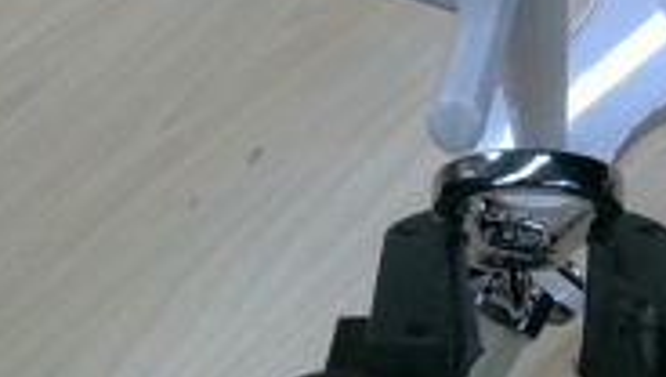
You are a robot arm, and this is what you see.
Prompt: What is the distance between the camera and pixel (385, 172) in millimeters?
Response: 327

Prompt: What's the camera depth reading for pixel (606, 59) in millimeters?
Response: 295

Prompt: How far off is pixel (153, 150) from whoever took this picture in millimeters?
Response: 358

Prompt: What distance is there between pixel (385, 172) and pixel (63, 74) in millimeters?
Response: 156

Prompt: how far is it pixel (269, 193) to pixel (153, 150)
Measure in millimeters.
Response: 57

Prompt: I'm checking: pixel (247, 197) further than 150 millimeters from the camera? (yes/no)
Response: yes

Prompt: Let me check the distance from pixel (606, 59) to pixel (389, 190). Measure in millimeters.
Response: 101

